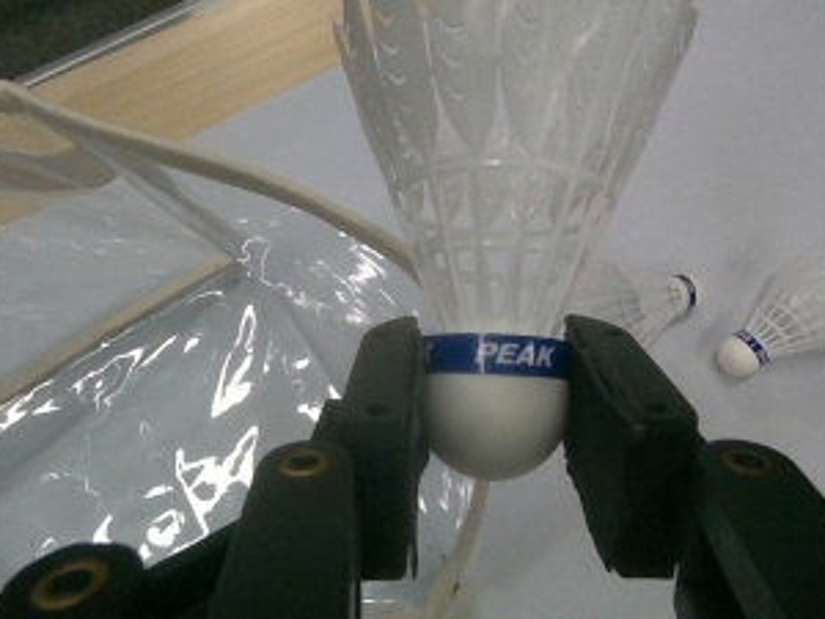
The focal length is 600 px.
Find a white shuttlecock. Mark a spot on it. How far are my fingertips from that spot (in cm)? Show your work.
Where the fingertips would meet: pixel (486, 369), depth ≈ 11.4 cm
White shuttlecock: pixel (809, 315), depth ≈ 35.3 cm
Ahead = object depth − fingertip depth = 35.3 − 11.4 = 23.9 cm
Right of the fingertips ≈ 21.3 cm
Down from the fingertips ≈ -1.7 cm
Straight-line distance = √(ahead² + right² + down²) = √(23.9² + 21.3² + (-1.7)²) = 32.1 cm
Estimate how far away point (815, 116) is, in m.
0.443
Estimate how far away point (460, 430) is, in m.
0.088
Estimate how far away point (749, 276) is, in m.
0.403
